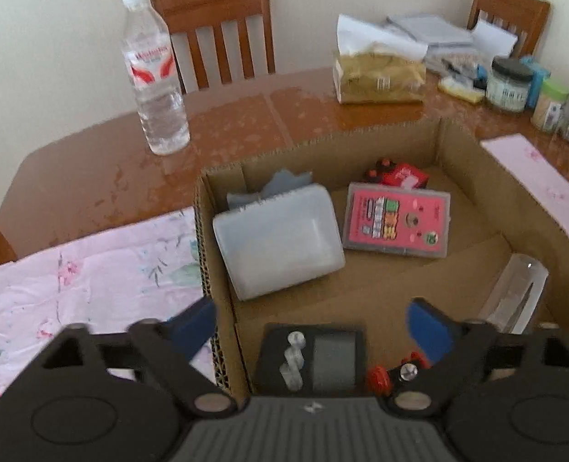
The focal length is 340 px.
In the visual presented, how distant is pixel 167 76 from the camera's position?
0.355 meters

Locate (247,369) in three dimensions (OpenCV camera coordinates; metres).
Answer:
(-0.026, 0.093, 0.217)

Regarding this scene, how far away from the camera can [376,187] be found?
0.897 ft

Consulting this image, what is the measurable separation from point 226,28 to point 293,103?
71.9 cm

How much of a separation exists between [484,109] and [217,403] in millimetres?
543

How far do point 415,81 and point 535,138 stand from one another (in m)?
0.200

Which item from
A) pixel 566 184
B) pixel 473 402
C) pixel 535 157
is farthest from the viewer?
pixel 535 157

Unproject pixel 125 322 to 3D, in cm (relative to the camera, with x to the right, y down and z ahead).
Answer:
(-13.8, 7.9, 26.5)

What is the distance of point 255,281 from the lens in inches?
9.30

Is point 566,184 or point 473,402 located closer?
point 473,402

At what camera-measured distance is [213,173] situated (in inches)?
10.99

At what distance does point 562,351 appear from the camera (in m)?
0.065

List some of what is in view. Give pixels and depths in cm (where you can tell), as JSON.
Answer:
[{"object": "white plastic tub", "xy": [278, 246], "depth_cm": 23.2}, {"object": "pink card case", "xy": [397, 221], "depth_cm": 26.5}, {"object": "black timer", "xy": [312, 360]}, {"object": "clear glass", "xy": [516, 299]}, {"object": "open cardboard box", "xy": [468, 148], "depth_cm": 27.8}]

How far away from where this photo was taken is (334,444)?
49 mm

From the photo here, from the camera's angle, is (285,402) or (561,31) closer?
(285,402)

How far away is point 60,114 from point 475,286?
1337 mm

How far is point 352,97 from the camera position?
452 millimetres

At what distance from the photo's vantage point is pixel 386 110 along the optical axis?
447 mm
